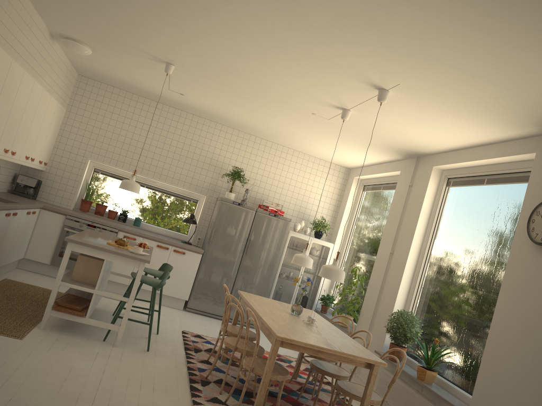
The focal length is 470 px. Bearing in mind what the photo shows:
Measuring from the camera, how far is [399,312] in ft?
16.7

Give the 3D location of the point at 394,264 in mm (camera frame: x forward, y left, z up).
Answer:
(5663, -1485, -779)

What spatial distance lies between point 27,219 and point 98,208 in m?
1.24

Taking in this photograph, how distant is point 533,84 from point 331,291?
505cm

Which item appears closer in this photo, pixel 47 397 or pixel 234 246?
pixel 47 397

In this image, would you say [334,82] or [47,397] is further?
[334,82]

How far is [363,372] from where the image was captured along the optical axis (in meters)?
5.57

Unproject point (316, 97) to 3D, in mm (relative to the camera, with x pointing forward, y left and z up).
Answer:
(4745, -463, 1038)

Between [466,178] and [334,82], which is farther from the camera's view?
[466,178]

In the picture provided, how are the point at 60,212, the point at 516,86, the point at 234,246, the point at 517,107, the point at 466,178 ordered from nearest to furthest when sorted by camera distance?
the point at 516,86 → the point at 517,107 → the point at 466,178 → the point at 60,212 → the point at 234,246

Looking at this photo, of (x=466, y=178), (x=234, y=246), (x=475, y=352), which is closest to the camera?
(x=475, y=352)

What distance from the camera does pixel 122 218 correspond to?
23.5 feet

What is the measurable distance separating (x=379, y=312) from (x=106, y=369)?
3.21 metres

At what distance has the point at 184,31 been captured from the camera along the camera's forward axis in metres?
4.07

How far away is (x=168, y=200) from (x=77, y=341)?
3491 mm

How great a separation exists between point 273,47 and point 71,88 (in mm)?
4286

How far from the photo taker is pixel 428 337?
4879mm

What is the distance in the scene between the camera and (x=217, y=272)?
6.96 metres

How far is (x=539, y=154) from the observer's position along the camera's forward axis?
3933 millimetres

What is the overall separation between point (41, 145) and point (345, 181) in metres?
4.68

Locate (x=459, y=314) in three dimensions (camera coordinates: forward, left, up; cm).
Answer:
(454, -182, -111)

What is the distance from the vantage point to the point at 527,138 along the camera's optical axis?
4127mm

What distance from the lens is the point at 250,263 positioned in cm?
708
